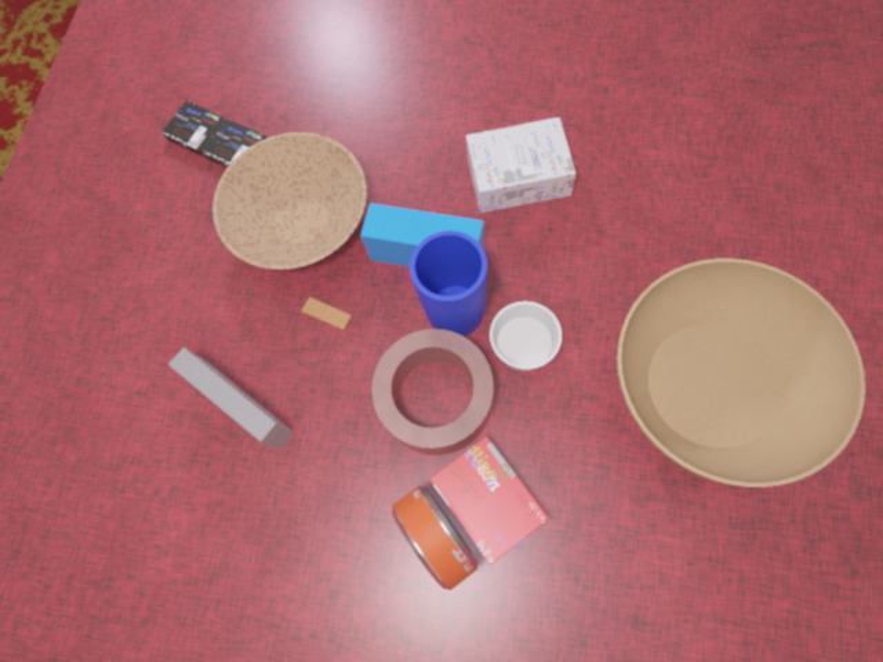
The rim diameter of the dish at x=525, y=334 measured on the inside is 0.063 m.
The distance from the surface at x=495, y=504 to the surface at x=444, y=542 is 0.077 m.
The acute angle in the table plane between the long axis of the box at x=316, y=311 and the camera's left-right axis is 26°.
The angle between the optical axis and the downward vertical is 20°.
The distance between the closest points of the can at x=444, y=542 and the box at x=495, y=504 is 0.006 m.
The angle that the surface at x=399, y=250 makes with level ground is 90°.
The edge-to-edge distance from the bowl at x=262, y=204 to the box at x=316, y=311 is 0.037 m.
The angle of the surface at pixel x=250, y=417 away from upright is 90°.
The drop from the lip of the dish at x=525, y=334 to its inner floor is 0.024 m.
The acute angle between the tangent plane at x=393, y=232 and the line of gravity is 89°.
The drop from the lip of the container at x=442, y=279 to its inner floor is 0.106 m.
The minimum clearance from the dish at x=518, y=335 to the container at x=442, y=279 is 0.013 m.
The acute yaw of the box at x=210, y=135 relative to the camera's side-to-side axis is 29°.
